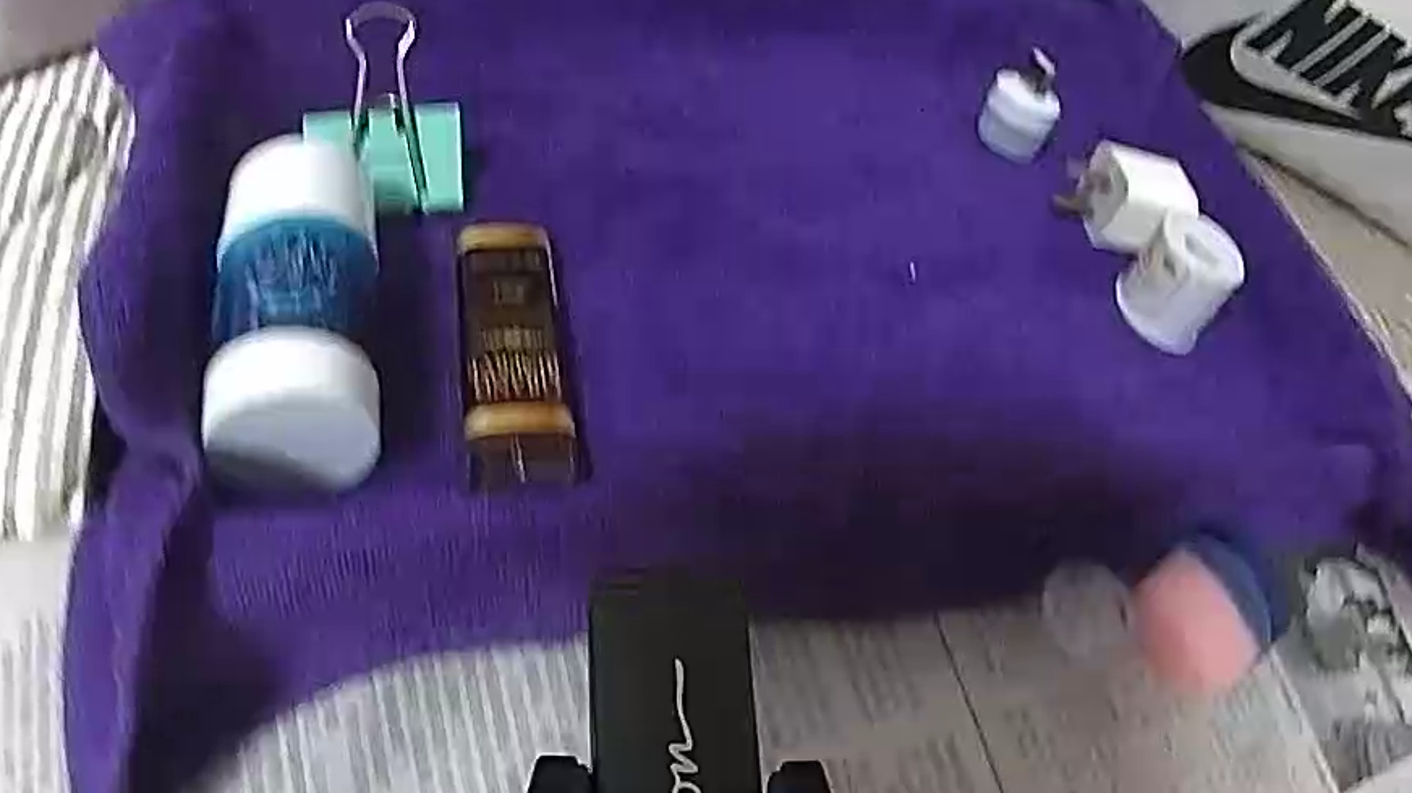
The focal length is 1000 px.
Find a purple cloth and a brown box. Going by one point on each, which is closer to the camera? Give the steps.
Purple cloth: pixel (771, 318), depth ≈ 24.2 cm
Brown box: pixel (515, 358), depth ≈ 21.0 cm
Depths: 21.0 < 24.2
Closer to the camera: brown box
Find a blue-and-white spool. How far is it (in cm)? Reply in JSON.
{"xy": [293, 295], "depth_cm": 17.9}
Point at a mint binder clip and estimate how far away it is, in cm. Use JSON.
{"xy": [394, 149], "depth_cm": 23.3}
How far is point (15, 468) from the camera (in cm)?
19.4
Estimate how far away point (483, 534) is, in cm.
16.4
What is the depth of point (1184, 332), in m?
0.264
